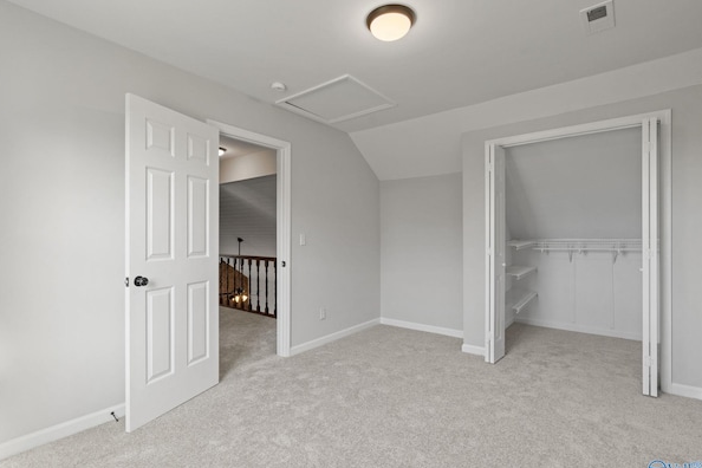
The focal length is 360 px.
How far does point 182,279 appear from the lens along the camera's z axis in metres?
2.45

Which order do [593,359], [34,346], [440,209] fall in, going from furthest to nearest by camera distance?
[440,209]
[593,359]
[34,346]

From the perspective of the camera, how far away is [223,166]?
537 centimetres

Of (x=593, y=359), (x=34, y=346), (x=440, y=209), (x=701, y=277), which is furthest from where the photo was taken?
(x=440, y=209)

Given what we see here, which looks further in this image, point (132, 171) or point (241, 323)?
point (241, 323)

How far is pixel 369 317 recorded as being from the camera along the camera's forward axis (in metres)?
4.57

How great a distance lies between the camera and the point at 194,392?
2.53 metres

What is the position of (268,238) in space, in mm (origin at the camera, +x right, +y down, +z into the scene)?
(-1460, 75, 6282)

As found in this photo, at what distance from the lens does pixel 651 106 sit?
2744 mm

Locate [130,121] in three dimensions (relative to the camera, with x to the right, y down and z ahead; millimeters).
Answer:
(-1324, -676, 2108)

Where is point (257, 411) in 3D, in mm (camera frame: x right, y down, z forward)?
(-621, 1171, 2339)

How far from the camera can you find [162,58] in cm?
245

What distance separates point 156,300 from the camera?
7.48 ft

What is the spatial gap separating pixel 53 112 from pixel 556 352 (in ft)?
14.5

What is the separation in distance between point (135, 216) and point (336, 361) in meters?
2.09

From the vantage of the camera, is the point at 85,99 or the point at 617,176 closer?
the point at 85,99

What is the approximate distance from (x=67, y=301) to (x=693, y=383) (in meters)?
4.19

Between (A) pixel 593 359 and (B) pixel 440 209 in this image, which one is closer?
(A) pixel 593 359

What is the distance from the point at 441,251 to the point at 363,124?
176cm

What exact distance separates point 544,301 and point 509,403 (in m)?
2.56

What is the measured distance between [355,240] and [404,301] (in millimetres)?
1061

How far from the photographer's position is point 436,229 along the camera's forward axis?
441 centimetres

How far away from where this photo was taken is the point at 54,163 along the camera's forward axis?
2015 millimetres
